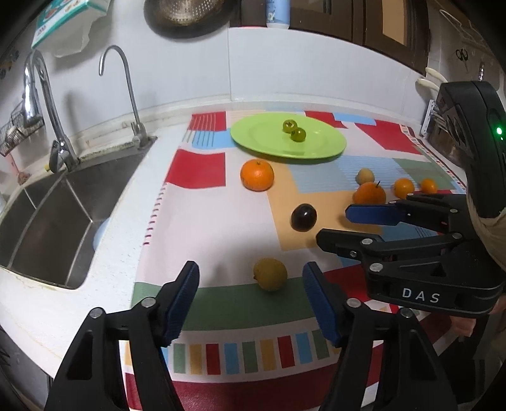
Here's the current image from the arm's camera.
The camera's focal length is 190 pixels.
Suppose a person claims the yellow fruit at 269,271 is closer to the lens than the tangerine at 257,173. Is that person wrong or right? right
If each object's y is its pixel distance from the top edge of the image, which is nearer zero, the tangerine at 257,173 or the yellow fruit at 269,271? the tangerine
